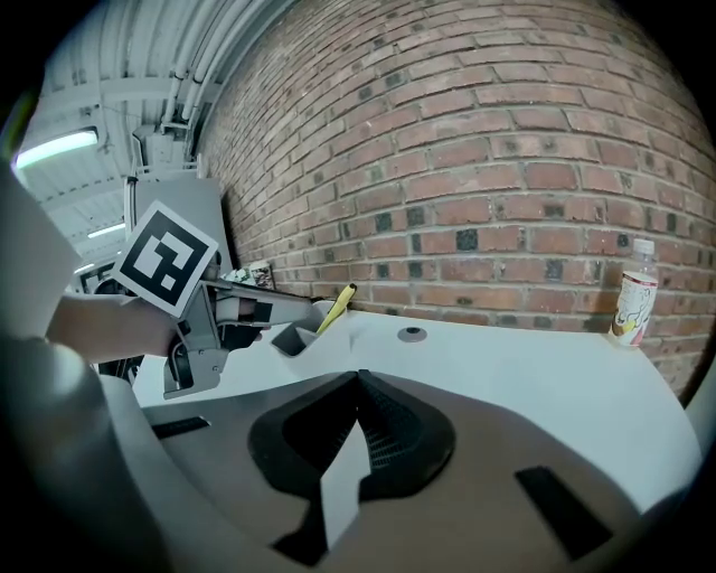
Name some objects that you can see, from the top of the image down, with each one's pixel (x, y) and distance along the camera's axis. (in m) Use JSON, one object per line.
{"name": "yellow marker", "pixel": [338, 308], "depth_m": 0.248}
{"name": "gray pen holder", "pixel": [298, 336], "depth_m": 0.283}

